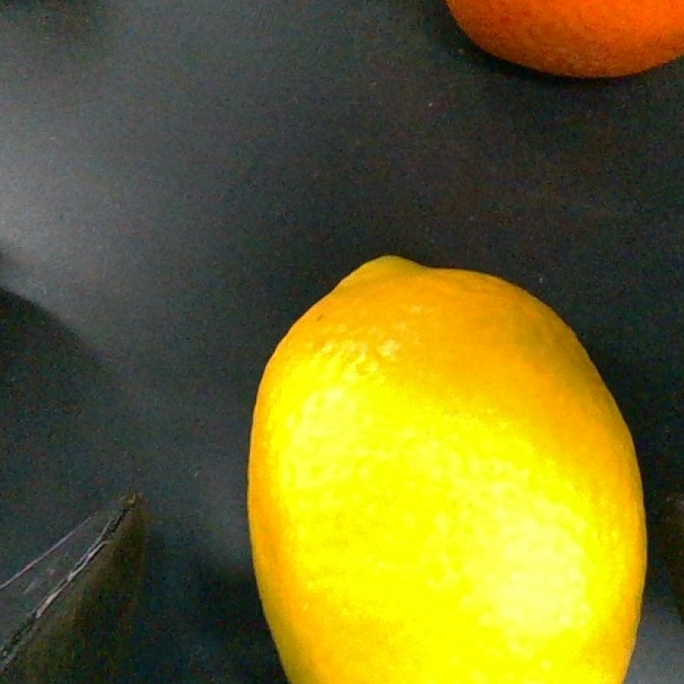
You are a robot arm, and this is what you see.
[request] How far away from the fingertips is the lemon at pixel (448, 503) in m? A rough figure will do.
[reply] about 0.02 m
